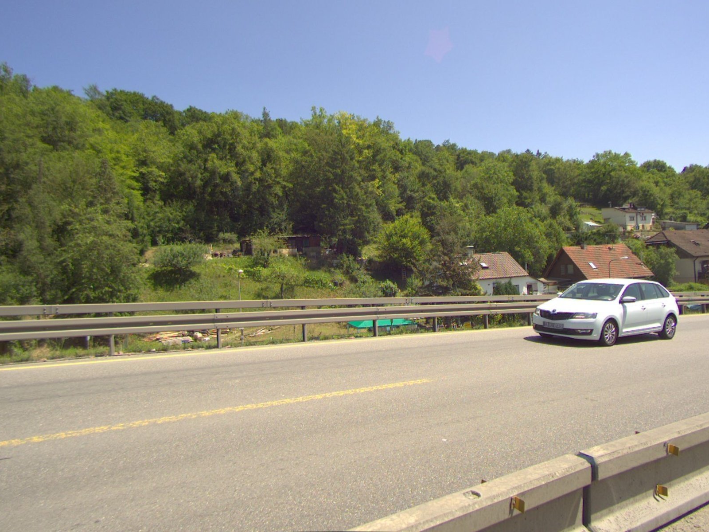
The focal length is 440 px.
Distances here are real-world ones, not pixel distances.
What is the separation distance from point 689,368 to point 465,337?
402 cm

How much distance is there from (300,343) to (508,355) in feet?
13.2

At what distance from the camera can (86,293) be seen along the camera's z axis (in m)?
36.5

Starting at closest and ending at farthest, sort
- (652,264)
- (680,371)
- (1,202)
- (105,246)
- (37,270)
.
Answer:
1. (680,371)
2. (37,270)
3. (105,246)
4. (1,202)
5. (652,264)

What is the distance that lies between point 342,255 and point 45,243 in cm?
3427

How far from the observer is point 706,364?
296 inches

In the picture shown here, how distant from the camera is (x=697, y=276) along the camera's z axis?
62575mm

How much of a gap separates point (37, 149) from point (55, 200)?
7945 millimetres

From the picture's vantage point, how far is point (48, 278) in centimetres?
3563

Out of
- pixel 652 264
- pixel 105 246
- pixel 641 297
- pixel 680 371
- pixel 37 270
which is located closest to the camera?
pixel 680 371

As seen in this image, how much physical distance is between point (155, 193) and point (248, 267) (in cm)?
2123

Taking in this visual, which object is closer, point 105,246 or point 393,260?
point 105,246

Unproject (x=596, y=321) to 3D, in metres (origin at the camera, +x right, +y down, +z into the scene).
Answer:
(5.52, 1.22, 10.04)

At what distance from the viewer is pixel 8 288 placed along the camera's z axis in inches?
1304

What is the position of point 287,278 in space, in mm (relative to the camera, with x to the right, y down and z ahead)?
(-8494, 1492, 54906)

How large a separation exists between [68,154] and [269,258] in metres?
25.7

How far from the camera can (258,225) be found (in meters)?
70.0

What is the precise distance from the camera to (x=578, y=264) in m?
58.3

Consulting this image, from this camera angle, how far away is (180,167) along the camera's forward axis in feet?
205

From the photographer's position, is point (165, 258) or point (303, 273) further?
point (303, 273)

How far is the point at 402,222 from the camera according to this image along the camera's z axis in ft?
200

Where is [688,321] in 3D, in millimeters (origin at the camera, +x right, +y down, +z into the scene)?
(10603, 1689, 14025)

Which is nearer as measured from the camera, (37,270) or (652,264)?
(37,270)
